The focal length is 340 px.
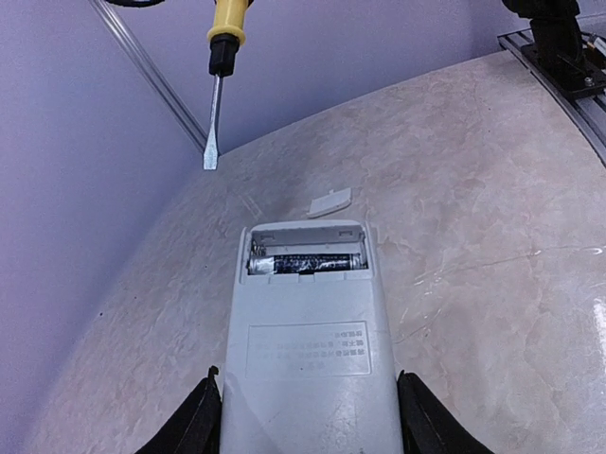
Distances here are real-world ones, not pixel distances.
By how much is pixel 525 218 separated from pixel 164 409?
344 mm

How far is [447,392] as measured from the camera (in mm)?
160

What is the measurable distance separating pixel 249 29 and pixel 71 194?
1.597ft

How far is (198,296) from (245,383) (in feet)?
0.972

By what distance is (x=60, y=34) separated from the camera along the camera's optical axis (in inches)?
20.29

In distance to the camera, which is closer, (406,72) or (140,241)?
(406,72)

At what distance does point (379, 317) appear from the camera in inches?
4.08

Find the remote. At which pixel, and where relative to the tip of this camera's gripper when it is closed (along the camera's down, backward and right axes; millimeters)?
(308, 350), offset (-13, -4, 0)

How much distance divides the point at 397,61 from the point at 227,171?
1.308 feet

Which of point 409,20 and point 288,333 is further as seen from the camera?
point 409,20

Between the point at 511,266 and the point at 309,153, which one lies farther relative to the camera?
the point at 309,153

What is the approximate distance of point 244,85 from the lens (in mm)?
710

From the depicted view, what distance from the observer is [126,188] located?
64.1 cm

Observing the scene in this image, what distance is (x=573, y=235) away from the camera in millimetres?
177

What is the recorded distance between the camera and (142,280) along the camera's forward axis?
1.608ft

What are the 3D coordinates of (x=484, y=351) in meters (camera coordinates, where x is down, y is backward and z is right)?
(0.072, -0.165, 0.104)

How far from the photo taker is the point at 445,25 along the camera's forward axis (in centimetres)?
49.9

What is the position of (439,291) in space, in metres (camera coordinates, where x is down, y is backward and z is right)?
(0.044, -0.212, 0.092)
